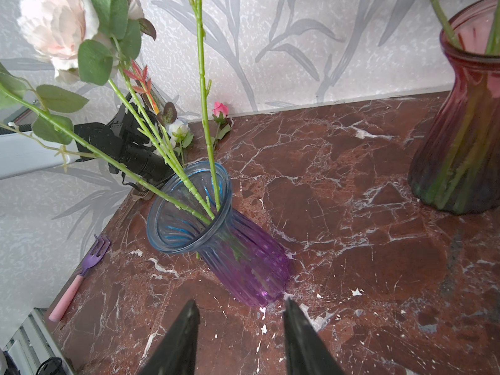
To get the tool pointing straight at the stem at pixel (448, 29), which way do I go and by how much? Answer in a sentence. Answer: The lateral and vertical move bringing the gripper in line with the stem at pixel (448, 29) is 7.3 inches right and 4.7 inches up.
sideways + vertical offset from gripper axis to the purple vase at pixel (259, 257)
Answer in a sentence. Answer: The alignment correction needed for the purple vase at pixel (259, 257) in the end effector's frame is 1.2 inches right and 4.4 inches down.
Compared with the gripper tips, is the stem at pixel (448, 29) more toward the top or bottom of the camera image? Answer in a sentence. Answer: The stem at pixel (448, 29) is nearer the top of the camera image than the gripper tips.
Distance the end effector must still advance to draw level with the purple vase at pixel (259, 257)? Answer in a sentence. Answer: The gripper's remaining advance to be level with the purple vase at pixel (259, 257) is 5.7 inches.
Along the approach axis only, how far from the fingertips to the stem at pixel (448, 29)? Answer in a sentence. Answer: For the fingertips to be even with the stem at pixel (448, 29), the arm must advance 6.2 inches.
